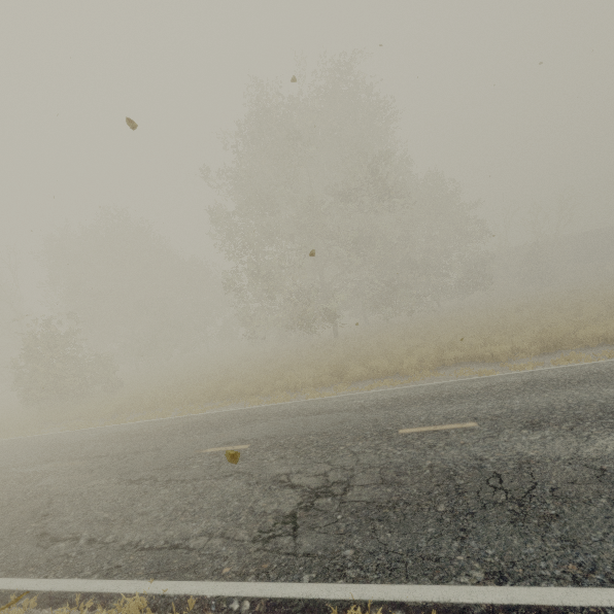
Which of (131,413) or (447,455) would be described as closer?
(447,455)

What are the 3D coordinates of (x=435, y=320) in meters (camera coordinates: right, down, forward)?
(9.31, 1.03, 23.73)

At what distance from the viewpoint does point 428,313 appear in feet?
93.3

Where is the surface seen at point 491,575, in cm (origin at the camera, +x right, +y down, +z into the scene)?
(188, 273, 327)

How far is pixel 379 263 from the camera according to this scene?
25.8 meters

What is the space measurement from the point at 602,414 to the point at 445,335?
11.5m

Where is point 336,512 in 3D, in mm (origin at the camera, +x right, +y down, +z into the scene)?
(426, 2974, 4706)

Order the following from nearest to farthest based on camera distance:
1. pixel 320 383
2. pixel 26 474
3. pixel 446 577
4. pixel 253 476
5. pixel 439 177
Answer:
pixel 446 577
pixel 253 476
pixel 26 474
pixel 320 383
pixel 439 177

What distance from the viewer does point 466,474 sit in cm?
490

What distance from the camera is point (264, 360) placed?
21.9 m

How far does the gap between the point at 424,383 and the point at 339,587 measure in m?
7.94

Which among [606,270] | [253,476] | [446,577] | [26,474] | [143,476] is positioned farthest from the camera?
[606,270]

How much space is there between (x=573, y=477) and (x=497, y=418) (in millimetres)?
2118

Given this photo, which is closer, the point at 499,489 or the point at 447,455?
the point at 499,489

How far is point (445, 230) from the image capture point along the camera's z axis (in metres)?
30.4

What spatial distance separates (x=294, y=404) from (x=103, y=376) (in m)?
17.9

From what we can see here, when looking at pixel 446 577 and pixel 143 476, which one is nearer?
pixel 446 577

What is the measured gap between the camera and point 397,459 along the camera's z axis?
572cm

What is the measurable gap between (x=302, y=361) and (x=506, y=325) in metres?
11.2

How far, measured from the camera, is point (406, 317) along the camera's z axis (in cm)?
3154

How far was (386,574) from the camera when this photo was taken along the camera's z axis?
3.55 metres

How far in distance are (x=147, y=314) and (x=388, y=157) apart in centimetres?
2517

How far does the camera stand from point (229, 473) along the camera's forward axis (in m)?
6.57
